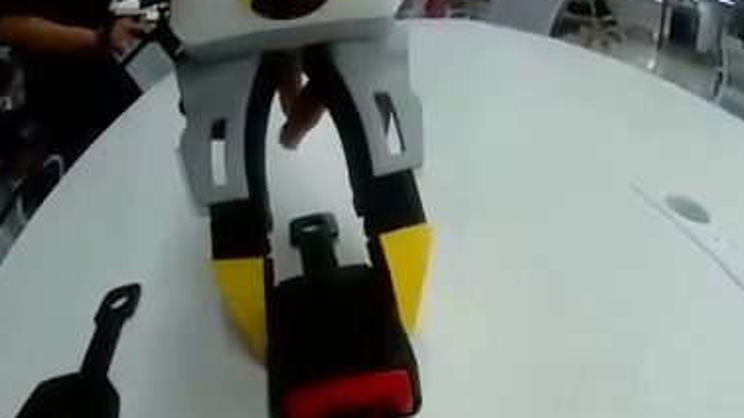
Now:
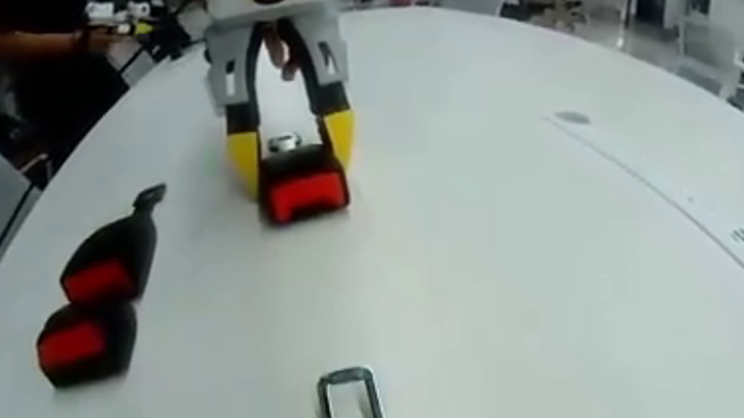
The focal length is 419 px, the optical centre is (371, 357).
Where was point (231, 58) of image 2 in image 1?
[221, 115]
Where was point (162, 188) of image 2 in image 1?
[138, 290]
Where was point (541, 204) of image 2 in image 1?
[687, 407]
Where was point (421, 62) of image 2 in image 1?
[482, 94]
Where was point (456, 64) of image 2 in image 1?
[525, 101]
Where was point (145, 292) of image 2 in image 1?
out of view
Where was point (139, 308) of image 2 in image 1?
out of view
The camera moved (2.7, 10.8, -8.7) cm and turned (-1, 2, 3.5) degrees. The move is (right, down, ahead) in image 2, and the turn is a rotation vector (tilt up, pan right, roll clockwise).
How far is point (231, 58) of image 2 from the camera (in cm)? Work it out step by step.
Same point in image 1: (221, 115)
Lens distortion: too large to triangulate
Depth by eye ≈ 21.2 cm
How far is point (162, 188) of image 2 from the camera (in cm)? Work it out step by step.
Same point in image 1: (138, 290)
Lens distortion: too large to triangulate
Depth by eye ≈ 30.0 cm
